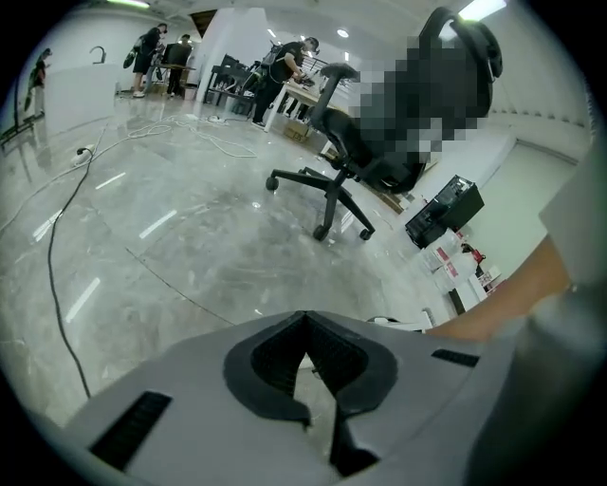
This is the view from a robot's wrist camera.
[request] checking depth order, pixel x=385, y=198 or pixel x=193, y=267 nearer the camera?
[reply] pixel x=193, y=267
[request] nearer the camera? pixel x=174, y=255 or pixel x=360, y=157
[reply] pixel x=174, y=255
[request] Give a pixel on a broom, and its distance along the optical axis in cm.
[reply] not in view
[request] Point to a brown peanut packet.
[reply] can't see any brown peanut packet
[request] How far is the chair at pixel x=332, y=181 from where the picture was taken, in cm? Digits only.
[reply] 75.5
